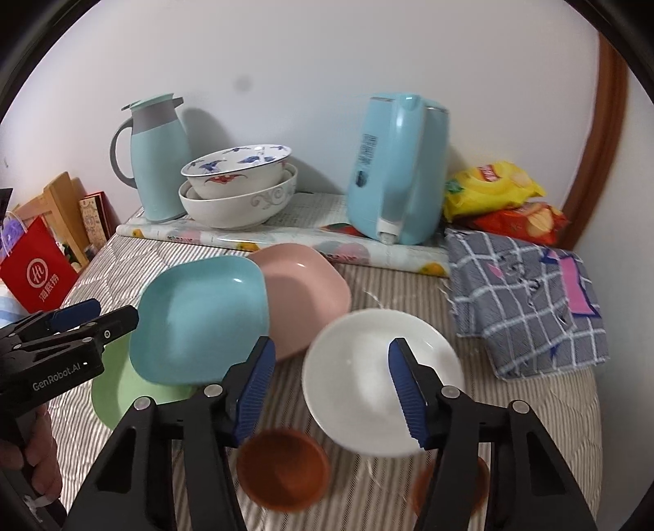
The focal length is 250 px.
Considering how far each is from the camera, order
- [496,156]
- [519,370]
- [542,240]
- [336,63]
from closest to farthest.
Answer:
[519,370]
[542,240]
[336,63]
[496,156]

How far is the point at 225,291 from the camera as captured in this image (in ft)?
0.804

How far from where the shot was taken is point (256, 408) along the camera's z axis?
83 millimetres

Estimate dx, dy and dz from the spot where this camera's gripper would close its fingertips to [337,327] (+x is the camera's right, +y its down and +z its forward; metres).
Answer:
(0.003, 0.004, 0.074)

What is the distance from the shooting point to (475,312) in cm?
23.1

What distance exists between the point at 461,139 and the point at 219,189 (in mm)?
409

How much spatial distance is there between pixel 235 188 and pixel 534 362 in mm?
446

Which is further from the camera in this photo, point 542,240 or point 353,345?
point 542,240

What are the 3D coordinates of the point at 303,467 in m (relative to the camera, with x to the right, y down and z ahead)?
(-0.023, 0.153, 0.161)

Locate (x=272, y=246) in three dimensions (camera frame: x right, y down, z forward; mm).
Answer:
(-74, -40, 308)

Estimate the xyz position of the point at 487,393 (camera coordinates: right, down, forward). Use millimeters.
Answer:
(165, 122, 209)

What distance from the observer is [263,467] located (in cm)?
15.7

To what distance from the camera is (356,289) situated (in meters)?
0.305

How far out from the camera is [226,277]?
9.77 inches

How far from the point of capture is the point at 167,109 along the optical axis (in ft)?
0.961

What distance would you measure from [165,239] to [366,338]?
361 millimetres

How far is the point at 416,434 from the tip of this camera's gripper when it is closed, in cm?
6.7

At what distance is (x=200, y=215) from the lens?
1.037 ft

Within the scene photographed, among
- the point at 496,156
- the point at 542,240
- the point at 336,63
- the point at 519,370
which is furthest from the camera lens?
the point at 496,156

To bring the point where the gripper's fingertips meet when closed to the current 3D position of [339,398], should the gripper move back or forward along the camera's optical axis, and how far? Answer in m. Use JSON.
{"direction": "forward", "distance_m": 0.057}

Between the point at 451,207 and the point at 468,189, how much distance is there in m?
0.043

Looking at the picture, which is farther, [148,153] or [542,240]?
[148,153]

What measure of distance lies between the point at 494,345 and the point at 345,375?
0.477 ft

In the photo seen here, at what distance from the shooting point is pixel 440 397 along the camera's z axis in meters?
0.072

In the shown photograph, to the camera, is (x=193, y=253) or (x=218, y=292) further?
(x=193, y=253)

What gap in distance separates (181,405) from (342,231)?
333 mm

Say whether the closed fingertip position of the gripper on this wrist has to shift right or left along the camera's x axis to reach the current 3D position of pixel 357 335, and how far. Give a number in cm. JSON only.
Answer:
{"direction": "right", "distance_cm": 2.0}
